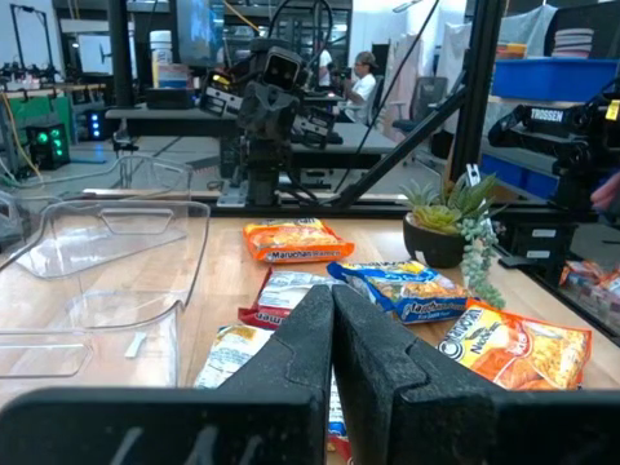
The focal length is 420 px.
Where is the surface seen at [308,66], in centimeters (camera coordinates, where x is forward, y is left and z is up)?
(59.2, 0.3, 23.4)

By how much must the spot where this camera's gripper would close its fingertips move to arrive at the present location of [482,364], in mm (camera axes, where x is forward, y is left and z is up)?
(226, -131, -85)

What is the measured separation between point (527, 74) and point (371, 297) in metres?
2.431

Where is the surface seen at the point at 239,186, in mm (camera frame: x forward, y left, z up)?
(852, 144, 94)

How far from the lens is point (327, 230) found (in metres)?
0.625

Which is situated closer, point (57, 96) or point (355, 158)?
point (355, 158)

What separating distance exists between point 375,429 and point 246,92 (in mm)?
541

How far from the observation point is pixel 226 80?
562mm

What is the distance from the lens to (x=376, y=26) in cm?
498.8

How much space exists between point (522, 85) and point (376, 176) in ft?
6.840

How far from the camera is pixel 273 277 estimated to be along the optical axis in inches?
18.35

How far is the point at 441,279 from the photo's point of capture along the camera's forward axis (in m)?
0.482

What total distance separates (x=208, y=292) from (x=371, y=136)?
3.032ft

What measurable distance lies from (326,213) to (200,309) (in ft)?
1.193

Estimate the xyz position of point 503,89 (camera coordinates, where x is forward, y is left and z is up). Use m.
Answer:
(2.576, -1.167, 0.864)

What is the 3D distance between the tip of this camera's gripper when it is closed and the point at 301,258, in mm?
454

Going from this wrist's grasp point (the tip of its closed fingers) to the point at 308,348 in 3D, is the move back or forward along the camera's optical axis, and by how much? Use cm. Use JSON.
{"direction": "back", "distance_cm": 3.9}

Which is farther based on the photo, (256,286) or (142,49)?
(142,49)

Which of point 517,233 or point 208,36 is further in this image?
point 208,36

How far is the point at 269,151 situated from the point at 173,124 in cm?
46.5

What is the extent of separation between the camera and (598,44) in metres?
3.090

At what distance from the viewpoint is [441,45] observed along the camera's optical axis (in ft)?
18.080

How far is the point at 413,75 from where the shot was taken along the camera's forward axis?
5762 millimetres

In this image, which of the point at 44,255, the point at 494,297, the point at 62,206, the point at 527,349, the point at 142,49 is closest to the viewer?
the point at 527,349

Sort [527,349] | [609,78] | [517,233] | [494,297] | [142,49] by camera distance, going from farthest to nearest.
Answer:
[609,78], [142,49], [517,233], [494,297], [527,349]

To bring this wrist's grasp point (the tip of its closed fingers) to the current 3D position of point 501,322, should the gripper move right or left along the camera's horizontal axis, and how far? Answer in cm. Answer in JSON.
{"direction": "right", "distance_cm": 17.3}

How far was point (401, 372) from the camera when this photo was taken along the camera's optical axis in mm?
63
